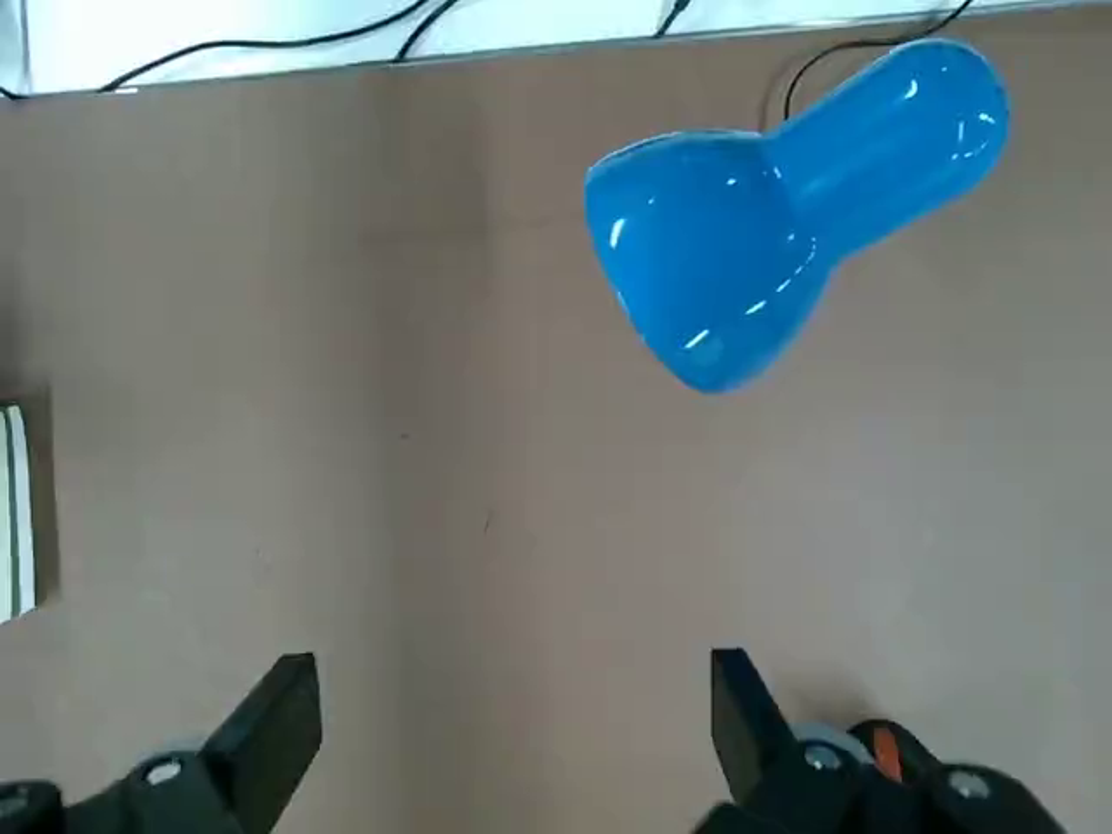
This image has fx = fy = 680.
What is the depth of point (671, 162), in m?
0.242
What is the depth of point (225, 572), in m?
0.558
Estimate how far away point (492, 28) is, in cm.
54.7
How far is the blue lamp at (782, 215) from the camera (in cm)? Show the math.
True size ≈ 13.9 cm
Endpoints: (617, 298), (1008, 102)
Size in the image = √((1008 - 617)² + (298 - 102)²) = 437 px
Depth = focal length × true size / size in the image = 680 × 13.9 / 437 = 21.6 cm
